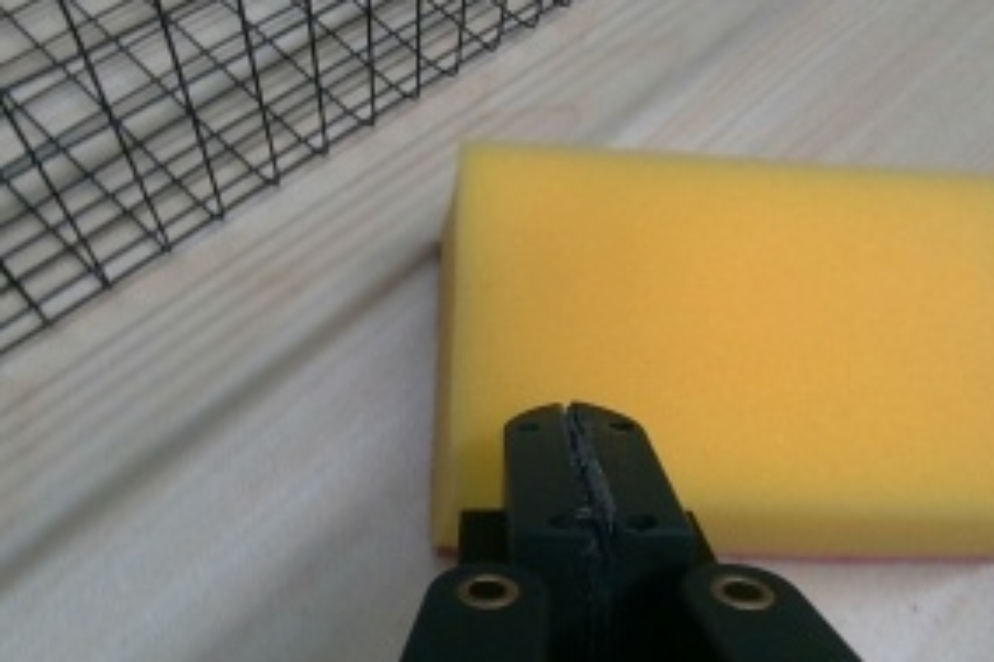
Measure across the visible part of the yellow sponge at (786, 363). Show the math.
Physical size ~ 7.5 cm
Opposite edges: (781, 551), (793, 166)
Size in pixels = sqrt((793 - 781)**2 + (551 - 166)**2) = 385 px
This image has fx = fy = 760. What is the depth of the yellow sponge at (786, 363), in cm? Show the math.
Distance from the camera = focal length * physical size / size in pixels = 760 * 7.5 / 385 = 14.8 cm
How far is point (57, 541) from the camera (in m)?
0.129
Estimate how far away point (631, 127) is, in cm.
18.2
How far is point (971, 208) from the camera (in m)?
0.151
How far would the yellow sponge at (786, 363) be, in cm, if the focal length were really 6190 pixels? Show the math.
Distance from the camera = focal length * physical size / size in pixels = 6190 * 7.5 / 385 = 120.6 cm
